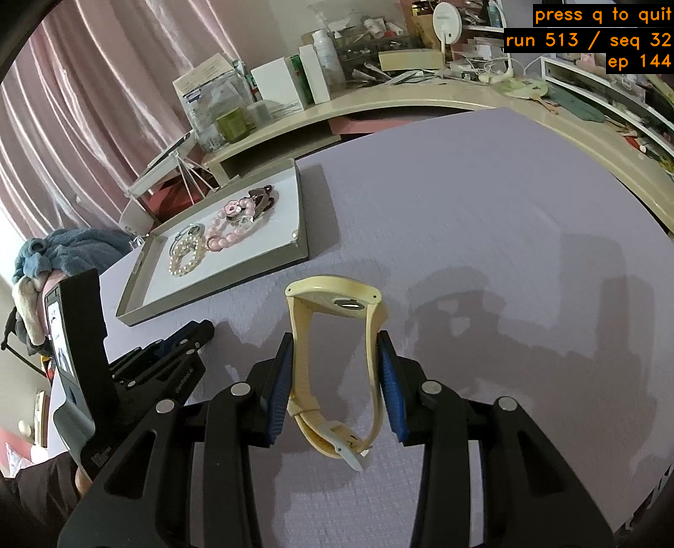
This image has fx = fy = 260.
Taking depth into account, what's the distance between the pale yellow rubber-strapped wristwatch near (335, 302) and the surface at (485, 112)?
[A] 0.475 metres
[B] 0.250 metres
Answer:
A
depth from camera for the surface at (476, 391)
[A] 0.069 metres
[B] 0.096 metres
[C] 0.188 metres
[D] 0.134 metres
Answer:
D
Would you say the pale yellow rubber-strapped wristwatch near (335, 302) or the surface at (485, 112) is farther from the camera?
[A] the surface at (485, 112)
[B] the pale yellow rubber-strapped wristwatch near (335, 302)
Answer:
A
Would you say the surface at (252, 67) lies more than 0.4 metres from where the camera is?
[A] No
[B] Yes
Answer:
B
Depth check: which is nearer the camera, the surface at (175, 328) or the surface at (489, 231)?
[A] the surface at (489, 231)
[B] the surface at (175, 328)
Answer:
A
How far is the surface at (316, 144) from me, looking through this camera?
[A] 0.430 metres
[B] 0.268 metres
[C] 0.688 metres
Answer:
C
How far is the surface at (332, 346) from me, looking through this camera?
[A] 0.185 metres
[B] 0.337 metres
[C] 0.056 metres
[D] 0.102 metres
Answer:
A
